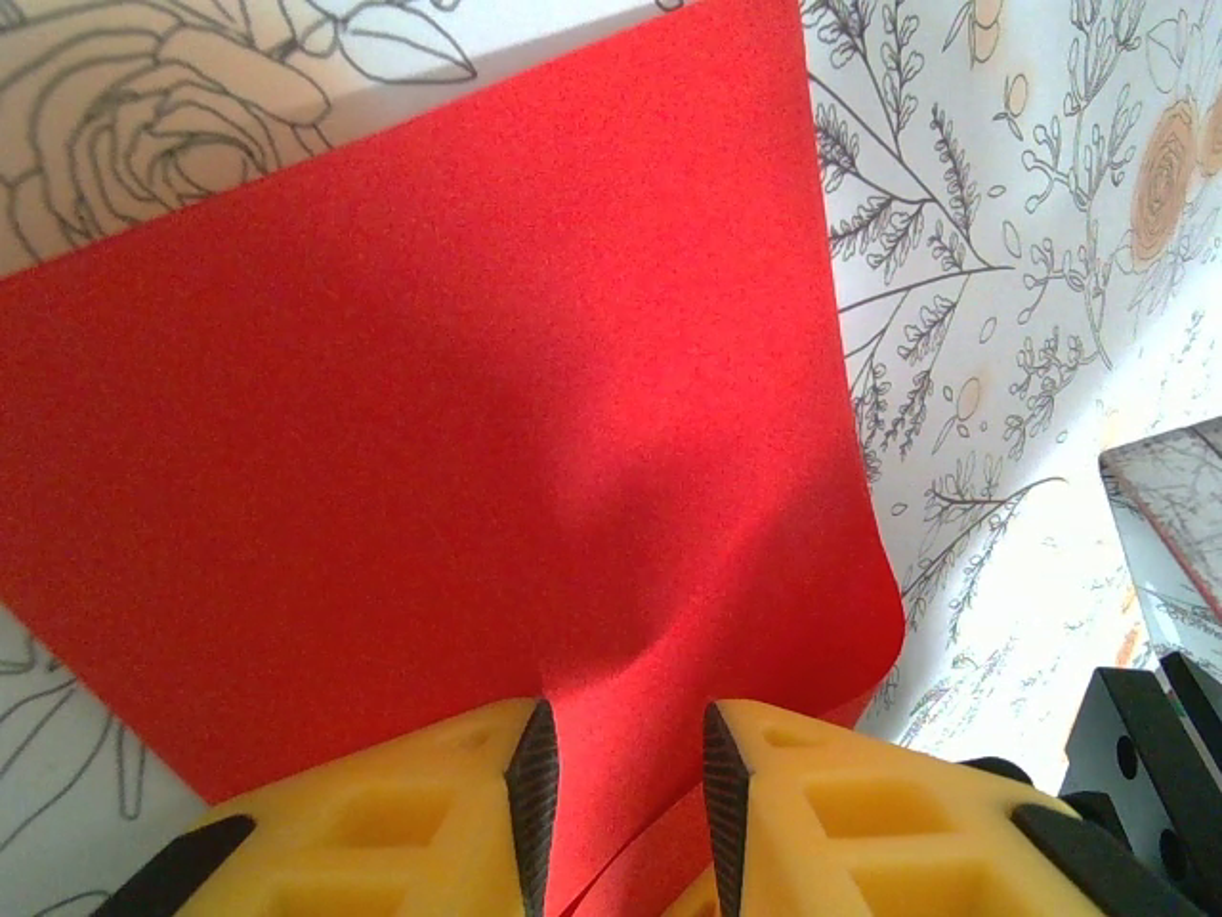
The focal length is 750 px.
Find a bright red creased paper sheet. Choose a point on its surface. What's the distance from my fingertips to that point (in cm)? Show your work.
Where the fingertips would meet: at (631, 732), depth ≈ 9.4 cm
Bright red creased paper sheet: at (451, 419), depth ≈ 7.3 cm
Ahead = object depth − fingertip depth = 7.3 − 9.4 = -2.1 cm
Right of the fingertips ≈ -1.8 cm
Down from the fingertips ≈ -3.8 cm
Distance = √(ahead² + right² + down²) = √((-2.1)² + (-1.8)² + (-3.8)²) = 4.7 cm
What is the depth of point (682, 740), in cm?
11.2
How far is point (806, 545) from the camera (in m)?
0.116
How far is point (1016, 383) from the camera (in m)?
0.161
